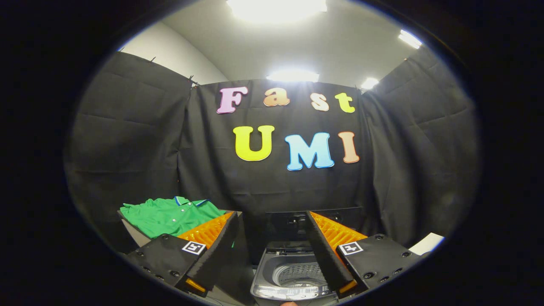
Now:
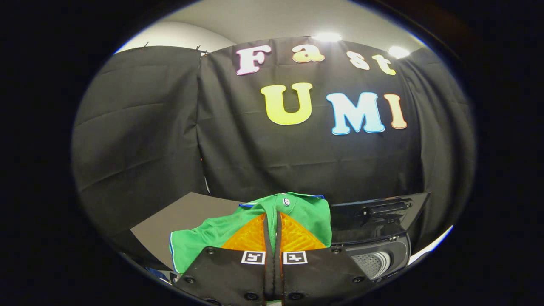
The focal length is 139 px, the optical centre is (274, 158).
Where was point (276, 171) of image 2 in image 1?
[239, 198]
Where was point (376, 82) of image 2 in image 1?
[332, 121]
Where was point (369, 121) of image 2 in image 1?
[320, 158]
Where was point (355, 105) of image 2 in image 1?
[308, 145]
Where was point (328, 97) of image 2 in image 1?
[286, 138]
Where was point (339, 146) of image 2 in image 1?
[293, 179]
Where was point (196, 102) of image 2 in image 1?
[180, 131]
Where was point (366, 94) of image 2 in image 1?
[319, 134]
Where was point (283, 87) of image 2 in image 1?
[251, 129]
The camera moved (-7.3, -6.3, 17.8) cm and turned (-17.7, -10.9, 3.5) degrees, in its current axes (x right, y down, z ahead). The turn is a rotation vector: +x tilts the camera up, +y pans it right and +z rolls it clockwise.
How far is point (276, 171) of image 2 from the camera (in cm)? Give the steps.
Match in image 1: (239, 198)
Lens distortion: too large to triangulate
Depth ≈ 89.2 cm
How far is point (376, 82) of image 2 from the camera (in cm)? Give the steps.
Match in image 1: (332, 121)
Lens distortion: too large to triangulate
Depth ≈ 63.0 cm
